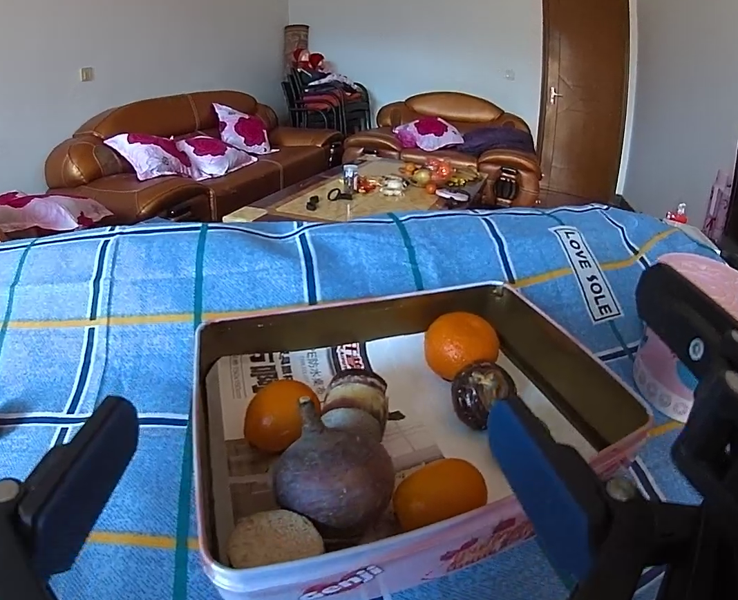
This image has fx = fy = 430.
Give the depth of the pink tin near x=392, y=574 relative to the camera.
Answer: approximately 12.8 cm
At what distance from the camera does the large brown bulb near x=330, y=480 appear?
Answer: approximately 14.3 cm
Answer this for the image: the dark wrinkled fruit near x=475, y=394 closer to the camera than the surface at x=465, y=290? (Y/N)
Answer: Y
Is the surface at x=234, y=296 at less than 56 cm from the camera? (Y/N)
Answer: Y
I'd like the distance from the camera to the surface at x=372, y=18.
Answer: approximately 352.5 cm
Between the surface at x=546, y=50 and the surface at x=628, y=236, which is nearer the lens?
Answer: the surface at x=628, y=236
